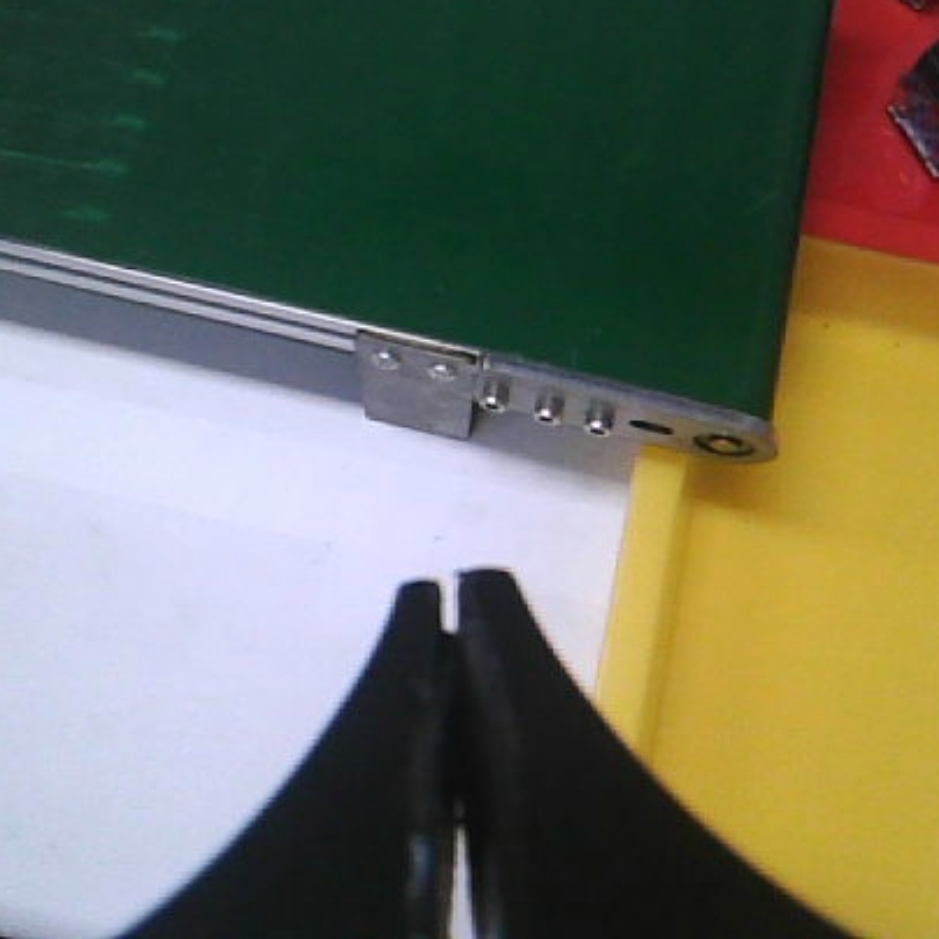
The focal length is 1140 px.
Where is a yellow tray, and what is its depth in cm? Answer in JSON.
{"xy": [905, 642], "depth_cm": 34.0}
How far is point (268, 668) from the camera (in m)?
0.34
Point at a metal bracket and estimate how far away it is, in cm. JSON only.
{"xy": [414, 382], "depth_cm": 31.8}
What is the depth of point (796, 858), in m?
0.32
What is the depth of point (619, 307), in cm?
30.3
